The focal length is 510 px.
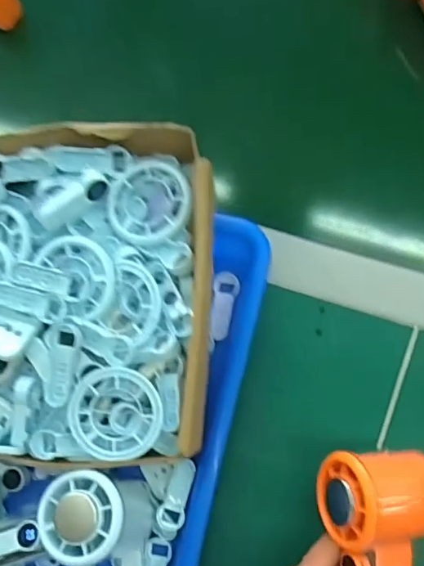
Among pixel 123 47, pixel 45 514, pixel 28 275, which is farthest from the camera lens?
pixel 123 47

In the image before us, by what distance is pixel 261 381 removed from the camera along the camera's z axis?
0.373m

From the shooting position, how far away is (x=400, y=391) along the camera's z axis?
371 millimetres

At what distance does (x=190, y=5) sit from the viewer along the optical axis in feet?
2.788

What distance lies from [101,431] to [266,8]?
76.6 centimetres

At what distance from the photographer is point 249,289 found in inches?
14.87

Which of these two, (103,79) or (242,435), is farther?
(103,79)

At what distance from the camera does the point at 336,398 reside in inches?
14.57

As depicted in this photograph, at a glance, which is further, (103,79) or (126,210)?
(103,79)

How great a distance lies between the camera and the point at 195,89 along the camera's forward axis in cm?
91.7

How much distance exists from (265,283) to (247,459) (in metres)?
0.129

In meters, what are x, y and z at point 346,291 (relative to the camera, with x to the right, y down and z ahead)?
(0.102, 0.011, 0.390)

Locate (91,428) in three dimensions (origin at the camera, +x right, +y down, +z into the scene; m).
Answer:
(-0.075, 0.093, 0.306)

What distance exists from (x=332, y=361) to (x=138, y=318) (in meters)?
0.153

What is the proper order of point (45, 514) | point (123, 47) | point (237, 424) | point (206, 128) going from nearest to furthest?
1. point (45, 514)
2. point (237, 424)
3. point (123, 47)
4. point (206, 128)

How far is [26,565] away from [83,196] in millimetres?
263

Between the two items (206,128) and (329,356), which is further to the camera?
(206,128)

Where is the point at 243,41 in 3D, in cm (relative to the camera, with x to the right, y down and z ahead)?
(5.1, -36.0, 89.4)

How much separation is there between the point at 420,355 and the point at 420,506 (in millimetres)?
131

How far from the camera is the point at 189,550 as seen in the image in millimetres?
324

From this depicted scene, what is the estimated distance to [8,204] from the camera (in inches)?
14.11

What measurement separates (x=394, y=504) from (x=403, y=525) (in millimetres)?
13

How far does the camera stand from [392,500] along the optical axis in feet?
0.864
